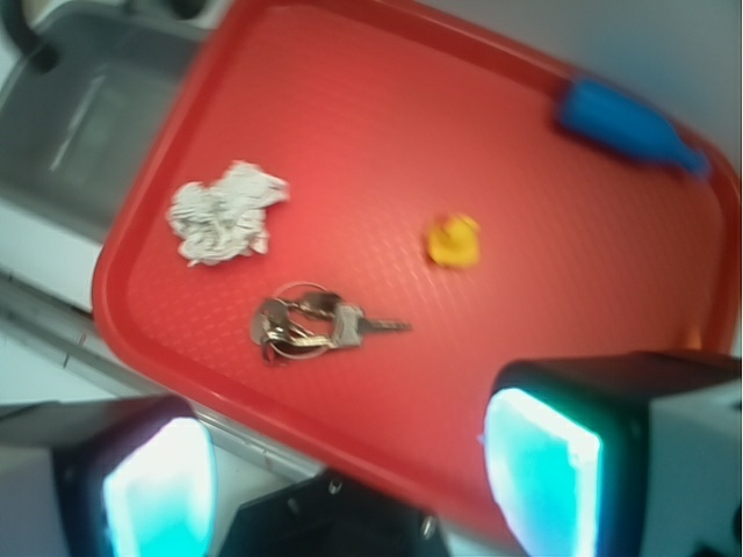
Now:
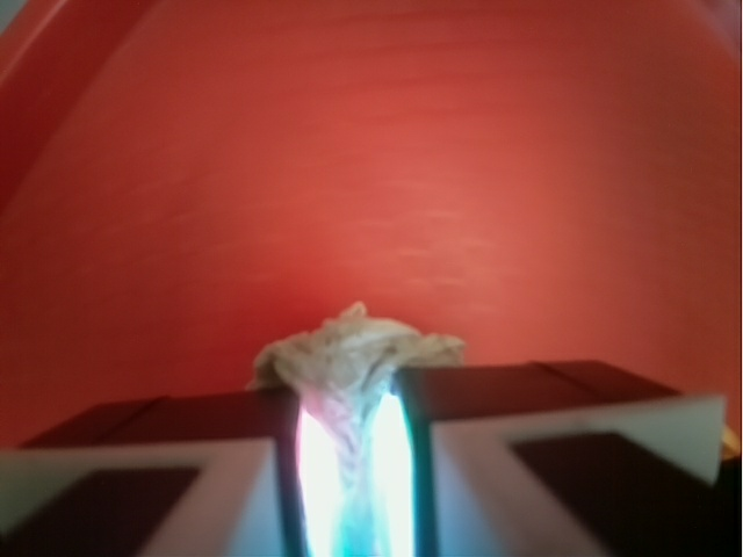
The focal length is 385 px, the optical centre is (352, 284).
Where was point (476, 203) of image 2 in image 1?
[344, 161]
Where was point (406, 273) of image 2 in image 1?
[323, 191]
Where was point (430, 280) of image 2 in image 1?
[333, 192]
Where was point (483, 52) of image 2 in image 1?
[335, 107]
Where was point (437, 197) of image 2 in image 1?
[329, 162]
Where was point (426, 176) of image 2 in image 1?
[323, 156]
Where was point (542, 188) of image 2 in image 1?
[370, 149]
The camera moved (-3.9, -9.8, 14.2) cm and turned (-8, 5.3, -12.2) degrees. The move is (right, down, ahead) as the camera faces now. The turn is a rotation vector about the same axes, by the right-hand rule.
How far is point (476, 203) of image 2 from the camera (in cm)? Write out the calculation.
In image 1: (344, 161)
Lens distortion: small
With the camera's turn undone = (344, 161) rotated by (8, -5.3, 12.2) degrees = (341, 96)
Disparity in x = 341 − 476 = -135 px
Pixels from centre = 341 − 352 = -11 px
Depth = (focal length × move right − pixels from centre × move ahead) ÷ disparity = (385 × (-3.9) − (-11) × 14.2) ÷ (-135) = (-1501.5 − (-156.2)) ÷ (-135) = -1345.3 ÷ (-135) = 10.0 cm
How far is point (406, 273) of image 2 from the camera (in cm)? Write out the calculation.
In image 1: (323, 191)
Lens distortion: small
With the camera's turn undone = (323, 191) rotated by (8, -5.3, 12.2) degrees = (312, 123)
Disparity in y = 123 − 273 = -150 px
Pixels from centre = 123 − 284 = -161 px
Depth = (focal length × move down − pixels from centre × move ahead) ÷ disparity = (385 × (-9.8) − (-161) × 14.2) ÷ (-150) = (-3773 − (-2286.2)) ÷ (-150) = -1486.8 ÷ (-150) = 9.9 cm
